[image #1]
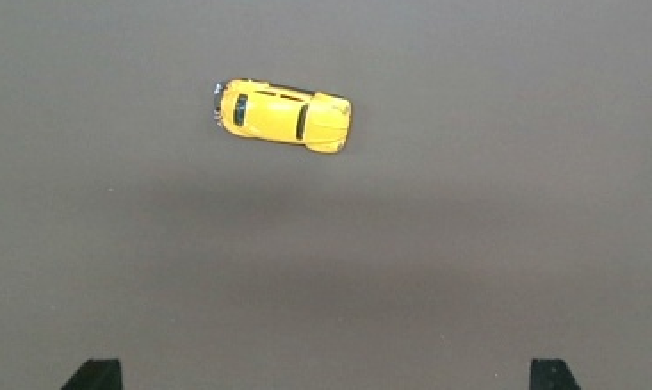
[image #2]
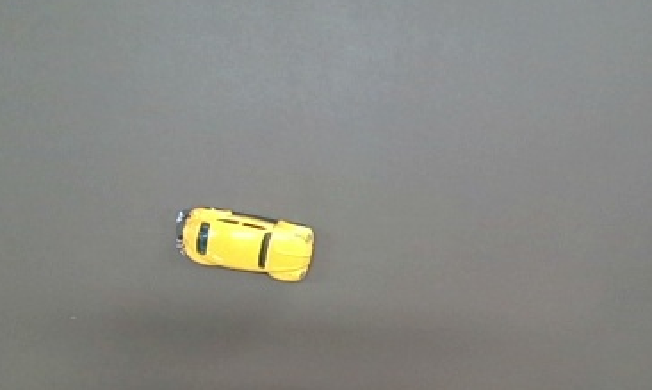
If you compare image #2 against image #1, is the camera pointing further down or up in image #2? Up
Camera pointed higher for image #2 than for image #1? Yes
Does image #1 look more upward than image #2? No
